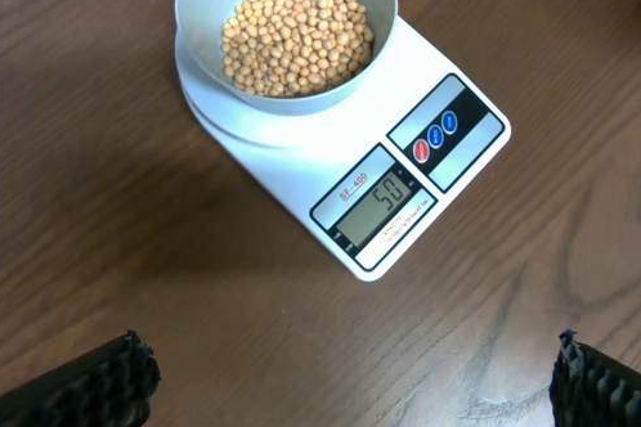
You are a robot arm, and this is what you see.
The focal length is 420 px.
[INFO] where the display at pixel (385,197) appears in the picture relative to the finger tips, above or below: Above
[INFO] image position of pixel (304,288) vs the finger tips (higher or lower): Higher
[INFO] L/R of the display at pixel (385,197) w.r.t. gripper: Right
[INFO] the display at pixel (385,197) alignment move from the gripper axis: 2 centimeters right, 4 centimeters down
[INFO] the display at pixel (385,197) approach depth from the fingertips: 18 centimeters
